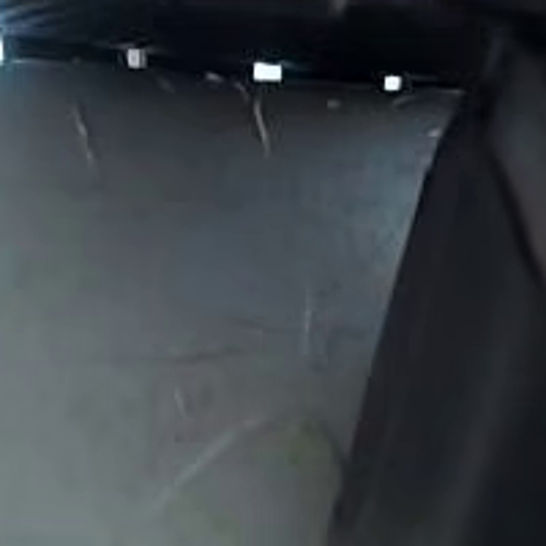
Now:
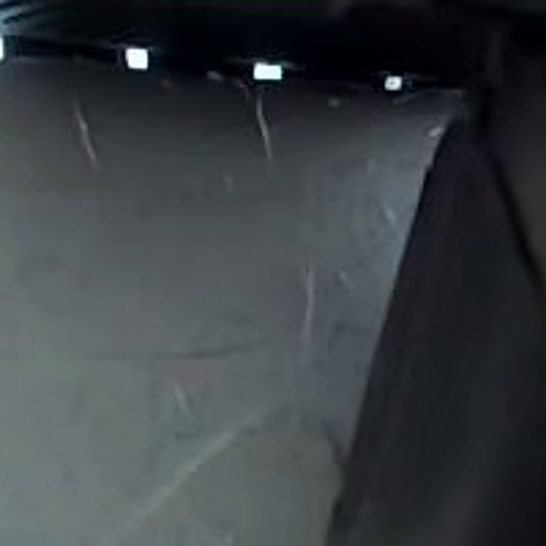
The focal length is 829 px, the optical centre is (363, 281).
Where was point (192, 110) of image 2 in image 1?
moved
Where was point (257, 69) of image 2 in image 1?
moved
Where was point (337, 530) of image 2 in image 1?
on the gripper
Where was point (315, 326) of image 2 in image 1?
moved
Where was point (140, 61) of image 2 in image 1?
moved
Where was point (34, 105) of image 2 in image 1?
on the gripper
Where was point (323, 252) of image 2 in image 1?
moved
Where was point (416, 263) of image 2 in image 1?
on the gripper
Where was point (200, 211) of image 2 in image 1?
moved
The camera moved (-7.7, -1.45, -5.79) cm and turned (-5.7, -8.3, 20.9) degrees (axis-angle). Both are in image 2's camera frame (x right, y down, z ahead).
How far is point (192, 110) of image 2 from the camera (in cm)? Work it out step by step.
Match in image 1: it moved, so can't triangulate
Estimated depth ≈ 7.3 cm
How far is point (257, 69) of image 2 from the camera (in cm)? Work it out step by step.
Match in image 1: it moved, so can't triangulate
Estimated depth ≈ 7.6 cm
